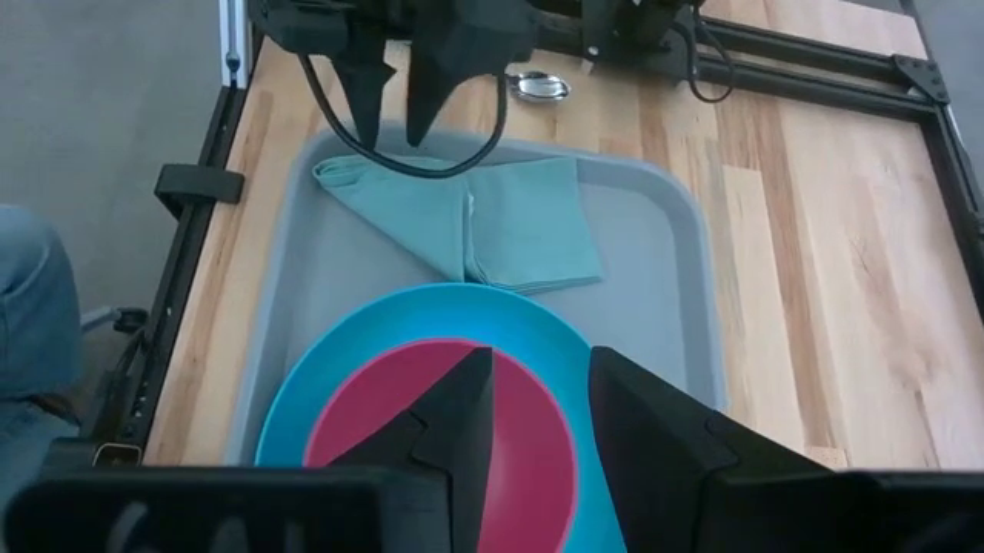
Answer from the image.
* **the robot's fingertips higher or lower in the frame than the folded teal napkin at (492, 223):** lower
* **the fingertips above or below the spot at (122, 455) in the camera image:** above
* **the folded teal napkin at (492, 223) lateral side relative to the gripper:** left
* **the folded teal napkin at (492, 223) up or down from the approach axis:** down
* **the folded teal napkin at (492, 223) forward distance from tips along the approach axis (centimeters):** 31
